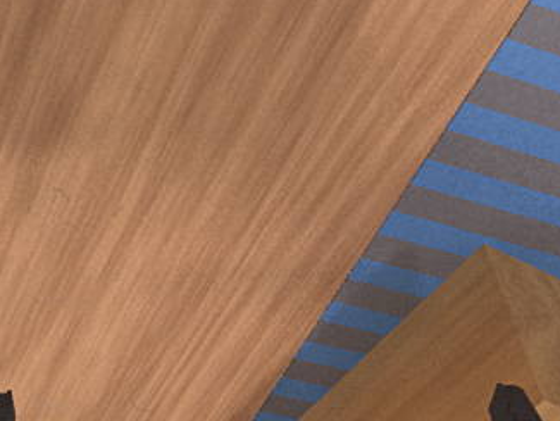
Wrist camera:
How far away does point [83, 71] sit from the point where this was shot?

It's roughly 6.6 inches from the lens.

Let me know the depth of point [74, 314].

Maybe 8.1 inches.

what is distance between point [529, 21] and point [423, 378]

2.9 inches or so.

How much further away from here is point [357, 406] than point [553, 352]?

1.2 inches farther.

